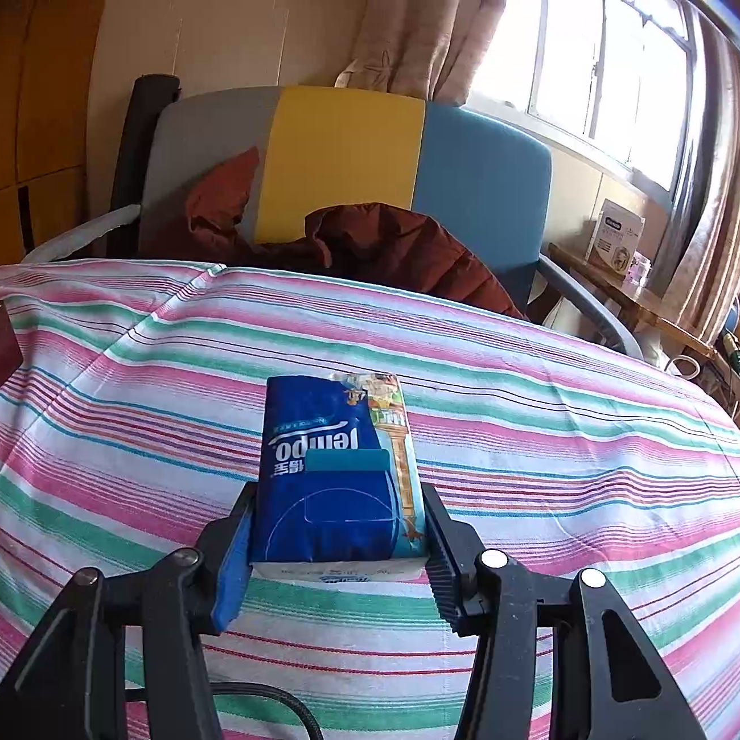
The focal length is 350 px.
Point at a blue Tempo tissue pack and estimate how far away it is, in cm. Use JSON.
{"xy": [338, 502], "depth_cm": 9.8}
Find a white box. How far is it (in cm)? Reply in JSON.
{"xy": [617, 235], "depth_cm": 74.7}
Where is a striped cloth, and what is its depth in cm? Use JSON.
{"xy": [575, 456], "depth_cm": 20.4}
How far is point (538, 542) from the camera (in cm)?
14.9
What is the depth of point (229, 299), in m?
0.294
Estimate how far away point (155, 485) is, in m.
0.141
